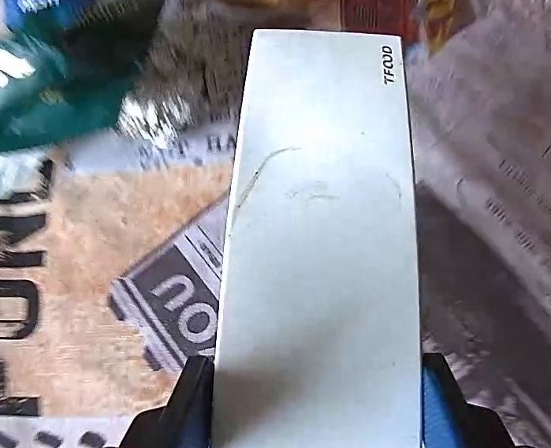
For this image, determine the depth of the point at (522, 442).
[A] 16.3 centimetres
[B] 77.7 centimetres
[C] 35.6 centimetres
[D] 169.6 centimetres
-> [A] 16.3 centimetres
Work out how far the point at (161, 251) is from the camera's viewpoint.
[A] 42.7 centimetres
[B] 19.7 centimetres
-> [B] 19.7 centimetres
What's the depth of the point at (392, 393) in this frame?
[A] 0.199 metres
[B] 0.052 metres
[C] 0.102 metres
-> [C] 0.102 metres
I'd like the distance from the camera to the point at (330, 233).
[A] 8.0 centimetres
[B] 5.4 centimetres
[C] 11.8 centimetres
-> [C] 11.8 centimetres
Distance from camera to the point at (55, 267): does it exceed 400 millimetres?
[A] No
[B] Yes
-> [A] No
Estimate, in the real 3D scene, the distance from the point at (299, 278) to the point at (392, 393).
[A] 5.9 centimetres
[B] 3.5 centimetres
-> [B] 3.5 centimetres
